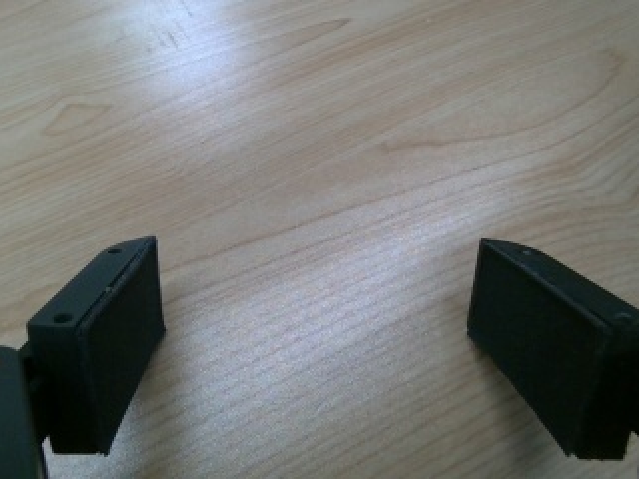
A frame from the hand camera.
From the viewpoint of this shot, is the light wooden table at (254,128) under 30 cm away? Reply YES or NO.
YES.
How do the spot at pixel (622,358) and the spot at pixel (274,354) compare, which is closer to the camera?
spot at pixel (622,358)
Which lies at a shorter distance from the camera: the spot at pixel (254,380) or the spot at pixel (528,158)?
spot at pixel (254,380)
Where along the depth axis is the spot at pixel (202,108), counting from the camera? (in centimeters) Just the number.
13.5
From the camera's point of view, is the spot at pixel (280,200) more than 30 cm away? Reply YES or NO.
NO.
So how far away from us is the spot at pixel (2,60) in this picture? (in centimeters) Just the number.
13.9
